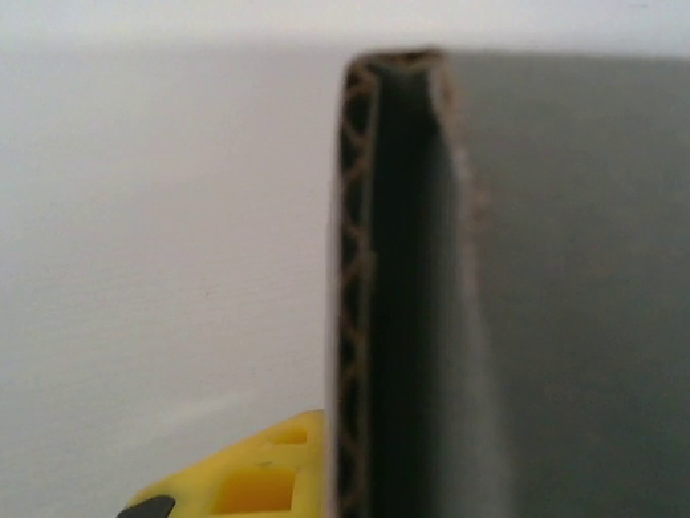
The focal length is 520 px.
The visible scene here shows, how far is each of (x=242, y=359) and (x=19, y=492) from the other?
0.211 feet

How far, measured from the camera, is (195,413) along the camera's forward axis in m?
0.15

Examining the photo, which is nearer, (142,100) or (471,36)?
(142,100)

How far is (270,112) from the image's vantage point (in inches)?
7.41

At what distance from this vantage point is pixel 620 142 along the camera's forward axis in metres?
0.23

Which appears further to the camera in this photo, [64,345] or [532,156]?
[532,156]

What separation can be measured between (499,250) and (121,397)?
0.450ft

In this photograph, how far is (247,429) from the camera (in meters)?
0.15

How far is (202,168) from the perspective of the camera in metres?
0.17

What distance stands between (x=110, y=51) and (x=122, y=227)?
6.7 cm

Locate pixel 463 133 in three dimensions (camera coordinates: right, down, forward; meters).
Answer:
(0.048, -0.051, 0.212)

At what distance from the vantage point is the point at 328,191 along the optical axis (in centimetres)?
18.4

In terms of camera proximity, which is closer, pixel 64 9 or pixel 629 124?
pixel 64 9

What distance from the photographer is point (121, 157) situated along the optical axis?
0.17 meters

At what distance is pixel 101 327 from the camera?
5.85 inches

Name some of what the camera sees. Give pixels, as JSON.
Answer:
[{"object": "paper box", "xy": [580, 324]}]

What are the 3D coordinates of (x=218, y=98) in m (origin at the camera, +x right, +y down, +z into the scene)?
(-0.045, -0.057, 0.184)

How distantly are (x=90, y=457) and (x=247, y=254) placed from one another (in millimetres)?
72
